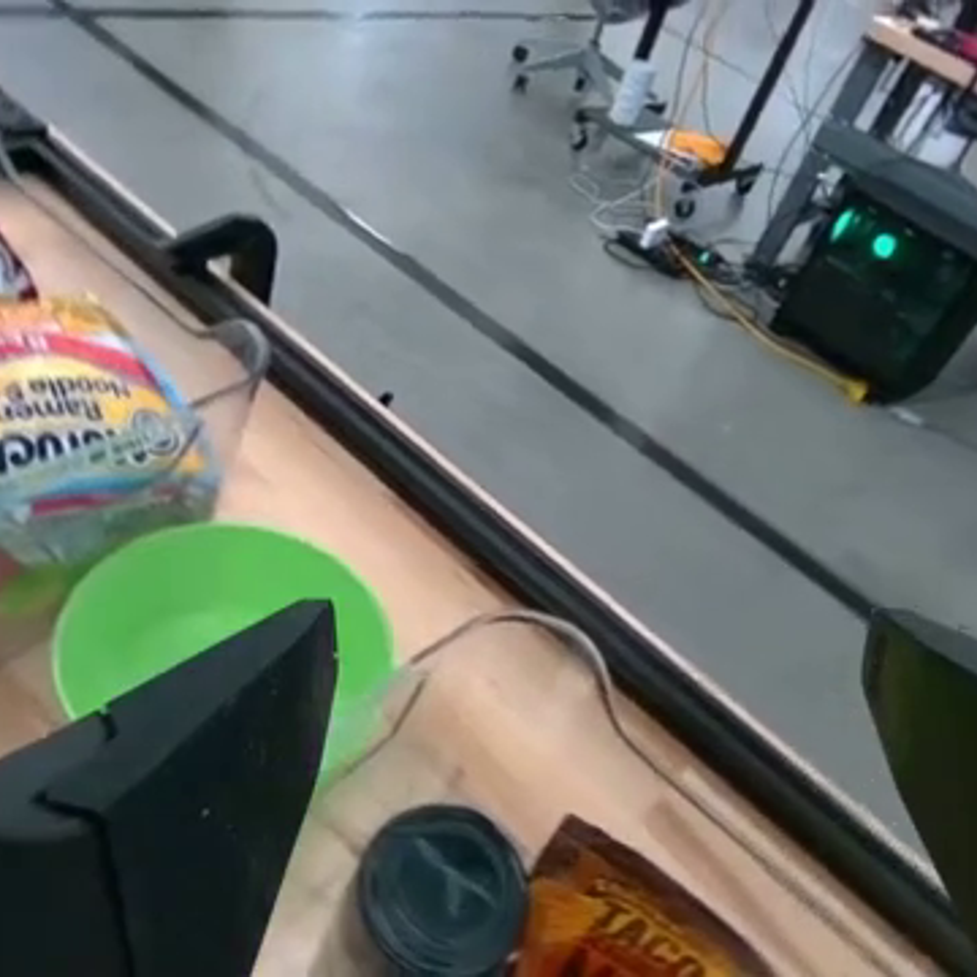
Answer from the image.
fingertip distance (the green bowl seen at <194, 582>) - 0.295 meters.
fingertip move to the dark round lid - Left by 0.031 meters, down by 0.114 meters and forward by 0.075 meters.
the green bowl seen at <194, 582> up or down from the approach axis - Down.
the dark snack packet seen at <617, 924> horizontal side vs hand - Right.
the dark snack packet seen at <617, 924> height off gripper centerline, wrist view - Down by 0.150 meters.
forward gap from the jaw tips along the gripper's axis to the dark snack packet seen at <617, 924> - 0.097 meters.
